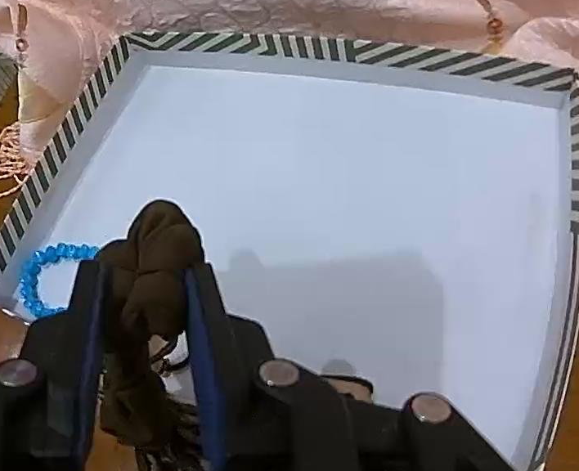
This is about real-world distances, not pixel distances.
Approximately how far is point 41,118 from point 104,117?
0.170 ft

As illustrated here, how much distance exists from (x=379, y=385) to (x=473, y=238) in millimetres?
91

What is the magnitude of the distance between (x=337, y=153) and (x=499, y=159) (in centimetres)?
10.1

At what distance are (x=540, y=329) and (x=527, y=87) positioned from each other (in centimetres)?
14.1

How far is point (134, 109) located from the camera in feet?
1.173

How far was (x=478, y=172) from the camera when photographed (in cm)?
27.9

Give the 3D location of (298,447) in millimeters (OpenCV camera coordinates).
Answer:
(3, 32, 71)

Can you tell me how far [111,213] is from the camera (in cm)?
31.6

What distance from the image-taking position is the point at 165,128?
1.118 feet

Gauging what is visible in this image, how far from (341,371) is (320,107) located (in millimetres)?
167

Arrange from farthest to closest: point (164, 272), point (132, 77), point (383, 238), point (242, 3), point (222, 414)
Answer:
point (132, 77), point (242, 3), point (383, 238), point (164, 272), point (222, 414)

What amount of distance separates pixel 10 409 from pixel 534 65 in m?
0.298

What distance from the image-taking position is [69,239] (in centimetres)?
31.4

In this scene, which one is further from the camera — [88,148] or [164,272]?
[88,148]

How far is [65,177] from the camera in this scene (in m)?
0.324

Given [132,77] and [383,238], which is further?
[132,77]

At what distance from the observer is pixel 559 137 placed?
0.274 metres

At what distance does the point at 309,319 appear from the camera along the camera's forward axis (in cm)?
26.3

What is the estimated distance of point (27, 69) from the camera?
1.059 ft

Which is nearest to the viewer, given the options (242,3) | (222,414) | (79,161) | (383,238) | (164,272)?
(222,414)

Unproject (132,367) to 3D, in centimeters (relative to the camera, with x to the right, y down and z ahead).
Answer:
(-3.8, 3.5, 12.2)

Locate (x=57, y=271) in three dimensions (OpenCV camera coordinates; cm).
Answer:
(-15.0, 2.7, 30.4)
